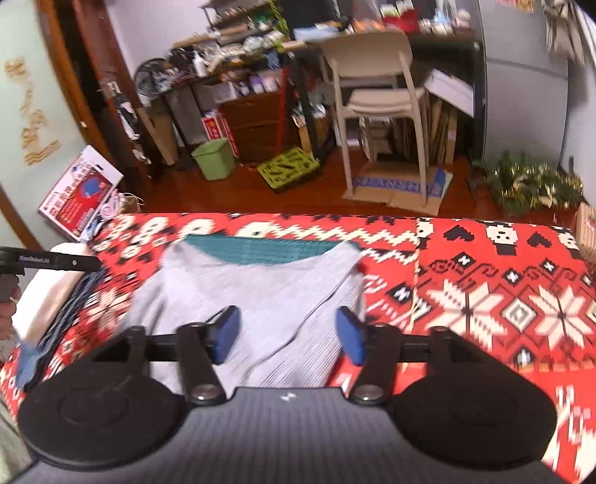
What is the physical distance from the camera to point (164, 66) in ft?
5.629

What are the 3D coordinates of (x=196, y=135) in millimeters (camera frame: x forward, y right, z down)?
(2307, -837, -1007)

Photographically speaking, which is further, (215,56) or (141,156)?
(141,156)

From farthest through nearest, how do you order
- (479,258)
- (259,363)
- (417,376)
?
(479,258) → (259,363) → (417,376)

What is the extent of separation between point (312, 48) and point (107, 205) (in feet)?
4.675

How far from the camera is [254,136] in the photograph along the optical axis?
1717mm

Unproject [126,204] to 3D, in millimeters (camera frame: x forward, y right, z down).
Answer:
(1468, -981, -247)

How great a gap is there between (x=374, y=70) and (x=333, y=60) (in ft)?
0.519

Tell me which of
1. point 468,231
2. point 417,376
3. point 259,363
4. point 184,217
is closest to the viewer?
point 417,376

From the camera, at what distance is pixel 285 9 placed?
106.6cm

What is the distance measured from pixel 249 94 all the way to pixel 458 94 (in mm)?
1228

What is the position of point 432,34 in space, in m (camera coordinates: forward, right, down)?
(0.880, 0.679, -0.992)

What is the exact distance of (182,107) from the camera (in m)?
2.146

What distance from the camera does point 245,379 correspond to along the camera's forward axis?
235 millimetres

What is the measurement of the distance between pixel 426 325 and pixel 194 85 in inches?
94.92

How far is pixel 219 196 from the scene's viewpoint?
1639 millimetres

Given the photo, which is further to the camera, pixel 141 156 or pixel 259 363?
pixel 141 156

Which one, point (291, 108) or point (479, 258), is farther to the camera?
point (291, 108)

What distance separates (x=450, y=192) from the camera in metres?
1.126

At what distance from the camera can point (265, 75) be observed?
1.454 metres

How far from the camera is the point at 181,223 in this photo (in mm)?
508

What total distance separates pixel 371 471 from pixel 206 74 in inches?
77.43

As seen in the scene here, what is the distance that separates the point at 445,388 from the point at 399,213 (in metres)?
1.166
